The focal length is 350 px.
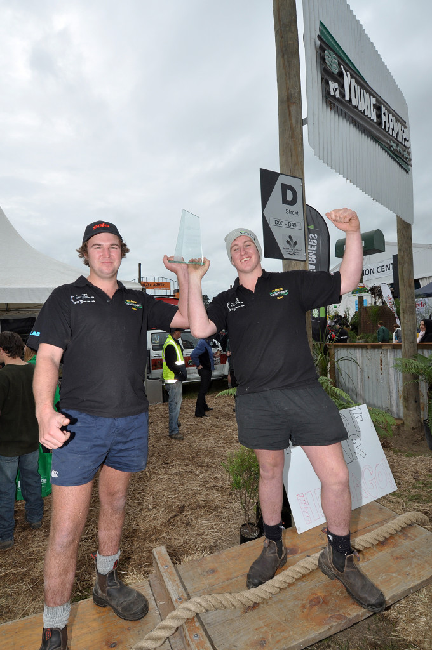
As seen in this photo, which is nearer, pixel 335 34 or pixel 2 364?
pixel 335 34

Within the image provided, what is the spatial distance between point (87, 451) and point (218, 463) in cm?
398

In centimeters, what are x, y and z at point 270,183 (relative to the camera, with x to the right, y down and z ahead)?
(50, -128, 321)

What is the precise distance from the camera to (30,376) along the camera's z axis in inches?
148

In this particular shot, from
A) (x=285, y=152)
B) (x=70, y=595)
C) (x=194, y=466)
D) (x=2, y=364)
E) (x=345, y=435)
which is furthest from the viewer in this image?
(x=2, y=364)

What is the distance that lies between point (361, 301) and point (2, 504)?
20.6 metres

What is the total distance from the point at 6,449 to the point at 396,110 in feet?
23.0

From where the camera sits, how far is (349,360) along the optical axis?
25.1 feet

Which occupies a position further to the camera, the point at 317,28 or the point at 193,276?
the point at 317,28

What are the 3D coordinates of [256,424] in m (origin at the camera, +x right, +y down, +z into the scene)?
(0.26, 0.63, 2.25)

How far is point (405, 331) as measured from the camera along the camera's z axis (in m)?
6.04

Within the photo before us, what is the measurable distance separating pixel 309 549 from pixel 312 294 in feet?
6.02

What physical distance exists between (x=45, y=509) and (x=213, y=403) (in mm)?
6011

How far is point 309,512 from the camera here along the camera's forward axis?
2.85 meters

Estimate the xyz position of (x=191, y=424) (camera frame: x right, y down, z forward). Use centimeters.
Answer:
(-55, 223, 794)

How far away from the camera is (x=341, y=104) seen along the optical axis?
3951mm

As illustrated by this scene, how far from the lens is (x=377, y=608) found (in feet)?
6.60

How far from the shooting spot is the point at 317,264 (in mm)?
4078

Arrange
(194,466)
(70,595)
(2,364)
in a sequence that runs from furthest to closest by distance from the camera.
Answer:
1. (2,364)
2. (194,466)
3. (70,595)

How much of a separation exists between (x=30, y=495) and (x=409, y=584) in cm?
352

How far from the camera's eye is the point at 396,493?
4.04 meters

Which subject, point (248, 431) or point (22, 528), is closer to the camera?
point (248, 431)

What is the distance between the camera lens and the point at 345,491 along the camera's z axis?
6.99 ft
